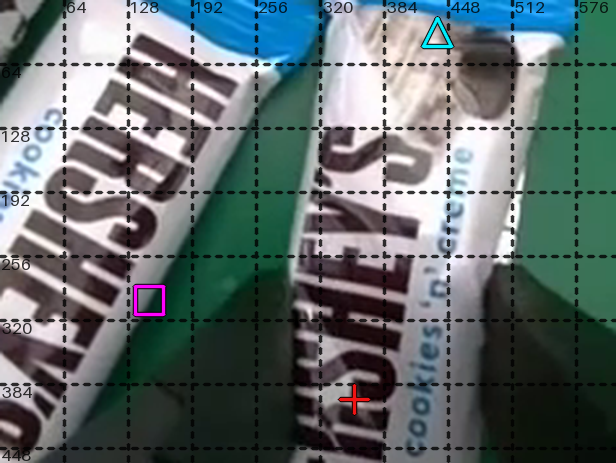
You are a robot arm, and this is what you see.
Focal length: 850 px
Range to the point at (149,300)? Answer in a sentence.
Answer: I'd say 10.3 cm.
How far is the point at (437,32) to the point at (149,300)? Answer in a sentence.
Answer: I get 4.8 cm.
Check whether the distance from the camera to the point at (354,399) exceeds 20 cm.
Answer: Nope.
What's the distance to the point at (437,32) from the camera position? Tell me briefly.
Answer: About 10.2 cm from the camera.
